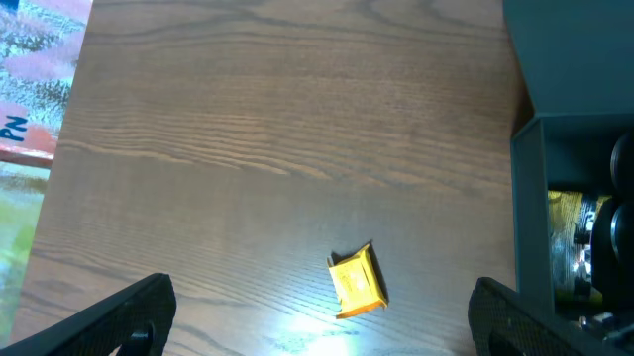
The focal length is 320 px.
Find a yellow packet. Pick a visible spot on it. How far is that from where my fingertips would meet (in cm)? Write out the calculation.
Where the fingertips would meet: pixel (316, 291), depth ≈ 9.5 cm
Yellow packet: pixel (360, 293), depth ≈ 37.0 cm
Forward = object depth − fingertip depth = 37.0 − 9.5 = 27.5 cm
Right of the fingertips ≈ 4.8 cm
Down from the fingertips ≈ 9.9 cm
Total distance = √(forward² + right² + down²) = √(27.5² + 4.8² + 9.9²) = 29.6 cm
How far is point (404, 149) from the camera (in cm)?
40.6
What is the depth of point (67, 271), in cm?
52.3
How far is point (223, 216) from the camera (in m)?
0.461
